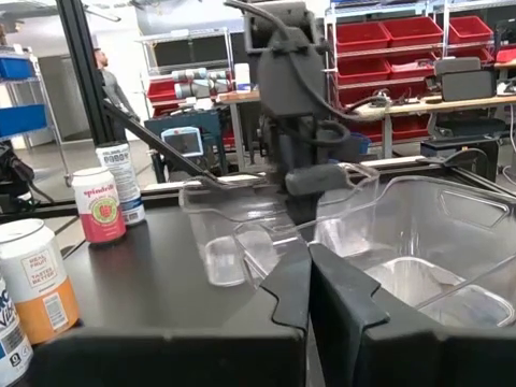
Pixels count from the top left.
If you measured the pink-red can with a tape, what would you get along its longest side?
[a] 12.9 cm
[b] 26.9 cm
a
